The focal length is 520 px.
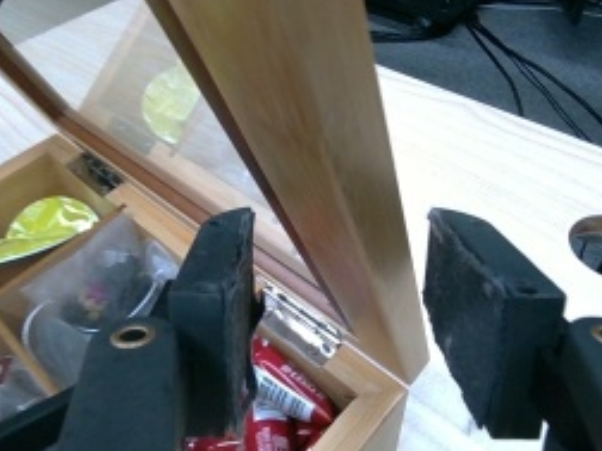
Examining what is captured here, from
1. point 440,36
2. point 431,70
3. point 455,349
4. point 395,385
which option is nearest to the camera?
point 455,349

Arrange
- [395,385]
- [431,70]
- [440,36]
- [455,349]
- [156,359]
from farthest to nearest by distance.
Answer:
[440,36] → [431,70] → [395,385] → [455,349] → [156,359]

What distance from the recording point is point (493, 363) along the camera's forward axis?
0.076m

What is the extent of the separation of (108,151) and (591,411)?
24.5cm

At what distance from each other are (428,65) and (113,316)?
1.541 m

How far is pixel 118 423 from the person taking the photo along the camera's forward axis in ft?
0.180

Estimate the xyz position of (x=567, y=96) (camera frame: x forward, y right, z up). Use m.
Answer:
(1.434, 0.739, 0.358)

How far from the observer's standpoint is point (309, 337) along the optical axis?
0.618ft

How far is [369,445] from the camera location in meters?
0.167

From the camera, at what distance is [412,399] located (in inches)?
9.71

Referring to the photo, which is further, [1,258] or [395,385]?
[1,258]

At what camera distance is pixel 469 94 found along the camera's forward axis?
57.90 inches

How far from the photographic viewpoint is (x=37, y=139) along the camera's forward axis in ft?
1.331

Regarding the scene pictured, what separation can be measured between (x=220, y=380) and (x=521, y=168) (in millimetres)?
325

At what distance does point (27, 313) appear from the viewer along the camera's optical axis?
0.678ft

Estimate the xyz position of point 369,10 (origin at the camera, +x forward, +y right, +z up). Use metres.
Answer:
(1.770, 0.234, 0.740)

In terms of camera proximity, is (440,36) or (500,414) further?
(440,36)

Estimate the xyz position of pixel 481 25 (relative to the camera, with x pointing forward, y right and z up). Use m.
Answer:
(1.716, 0.601, 0.670)

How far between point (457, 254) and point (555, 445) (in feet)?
0.102

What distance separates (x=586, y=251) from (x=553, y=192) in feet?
0.150

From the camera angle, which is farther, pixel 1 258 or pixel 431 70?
pixel 431 70

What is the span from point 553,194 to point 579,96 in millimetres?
1300

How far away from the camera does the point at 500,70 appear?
153.8 cm
